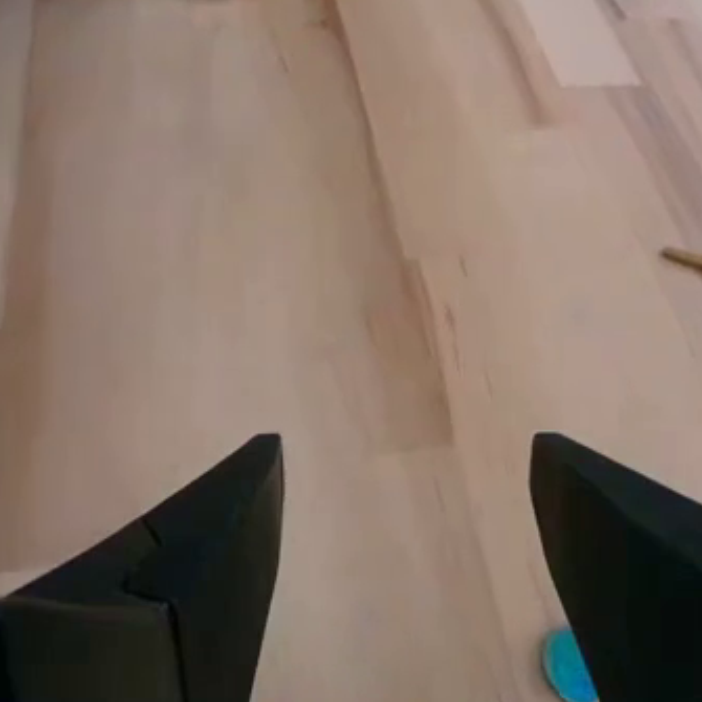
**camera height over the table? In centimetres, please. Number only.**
19.6

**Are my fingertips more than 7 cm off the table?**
Yes.

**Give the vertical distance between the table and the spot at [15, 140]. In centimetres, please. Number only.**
0.0

